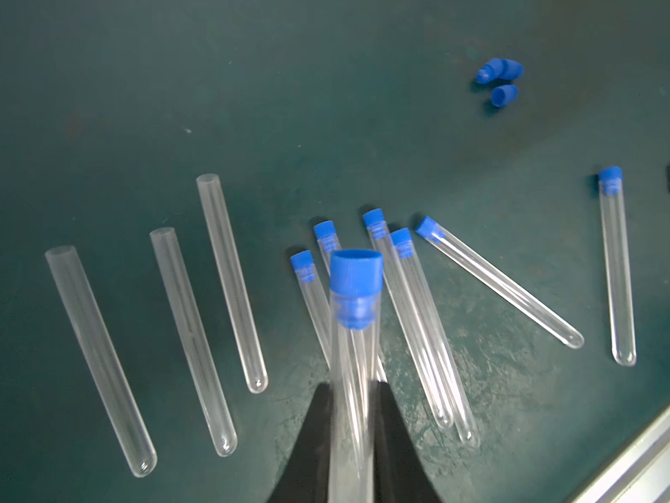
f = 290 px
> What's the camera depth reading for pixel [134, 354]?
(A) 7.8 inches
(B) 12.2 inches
(A)
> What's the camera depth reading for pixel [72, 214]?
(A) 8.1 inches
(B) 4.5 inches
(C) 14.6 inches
(A)
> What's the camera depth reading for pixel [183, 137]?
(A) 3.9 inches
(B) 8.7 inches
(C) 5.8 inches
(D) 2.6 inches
(B)
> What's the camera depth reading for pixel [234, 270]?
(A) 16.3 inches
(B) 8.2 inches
(B)
